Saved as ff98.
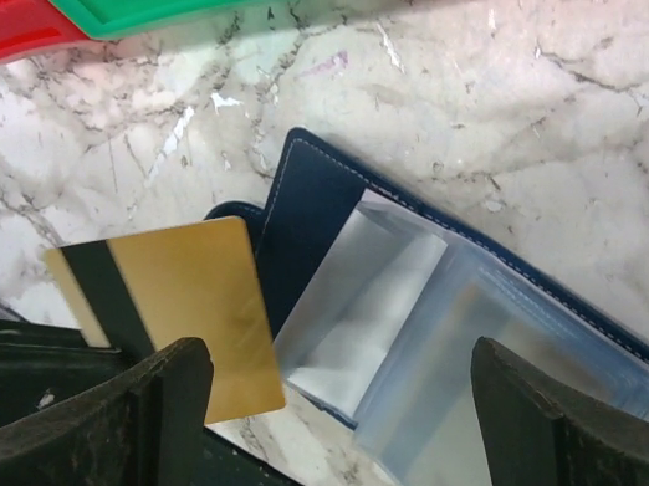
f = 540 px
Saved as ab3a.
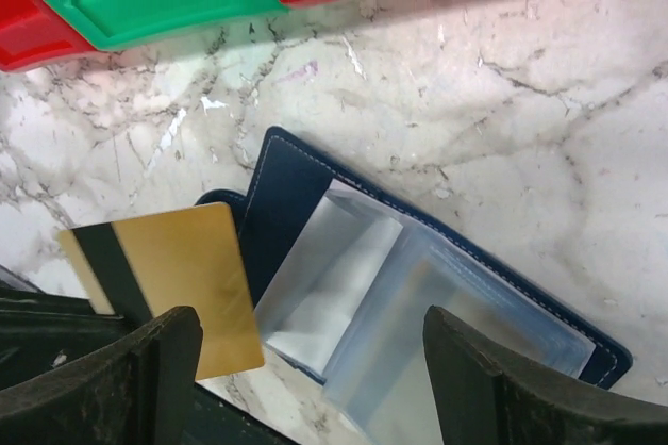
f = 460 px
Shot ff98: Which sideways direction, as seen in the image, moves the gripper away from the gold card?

right

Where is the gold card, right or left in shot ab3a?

left

